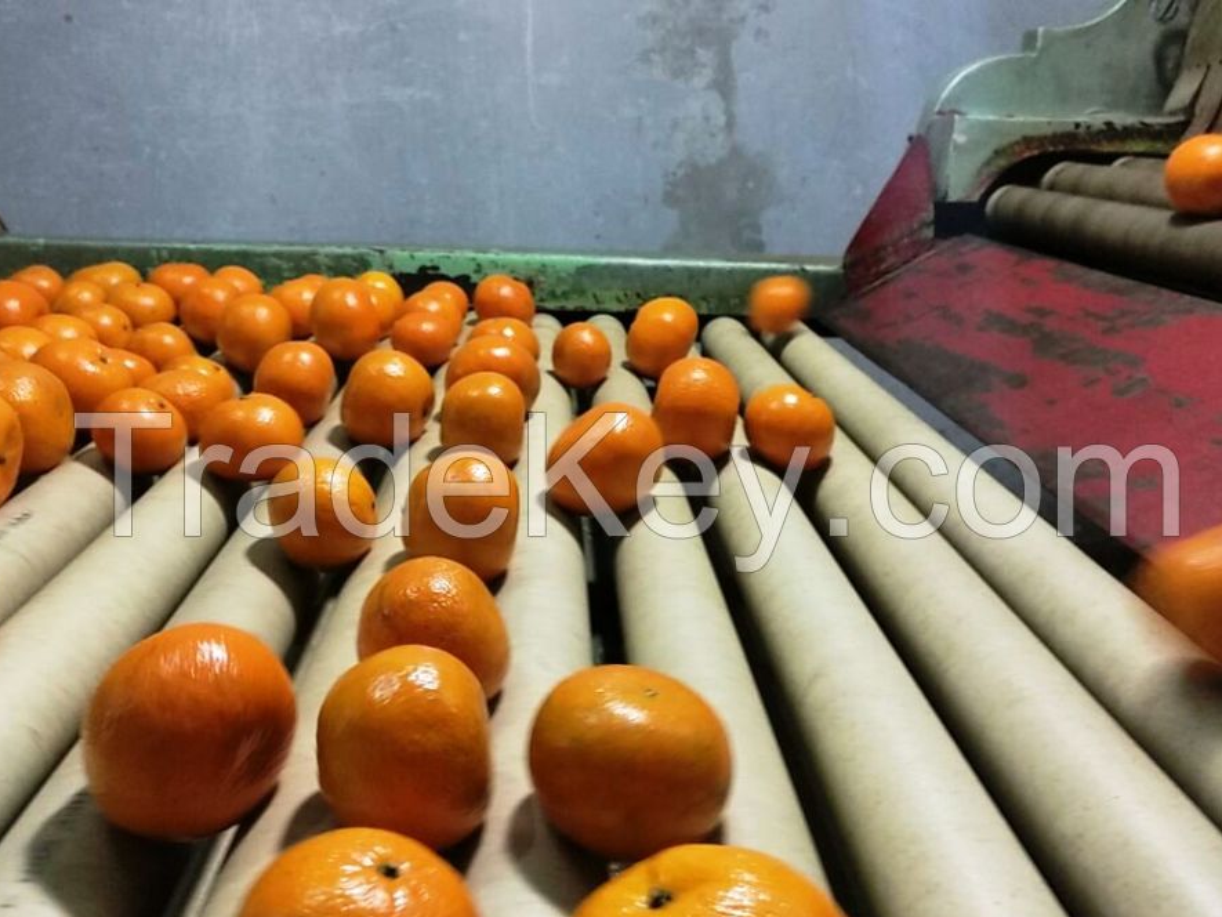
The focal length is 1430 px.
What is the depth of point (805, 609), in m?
0.62
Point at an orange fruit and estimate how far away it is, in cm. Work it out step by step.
Position in the image: (188, 732)
Edge pixels: (108, 819), (264, 644)
Span in the image = √((264 − 108)² + (819 − 644)²) = 234 px
Actual span ≈ 7.5 cm
Distance from the camera = focal length × actual span ÷ span in the image = 1430 × 7.5 ÷ 234 = 45.8 cm
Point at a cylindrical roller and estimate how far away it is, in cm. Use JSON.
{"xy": [883, 750], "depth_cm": 52.3}
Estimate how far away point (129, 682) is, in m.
0.46
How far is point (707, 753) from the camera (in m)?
0.46
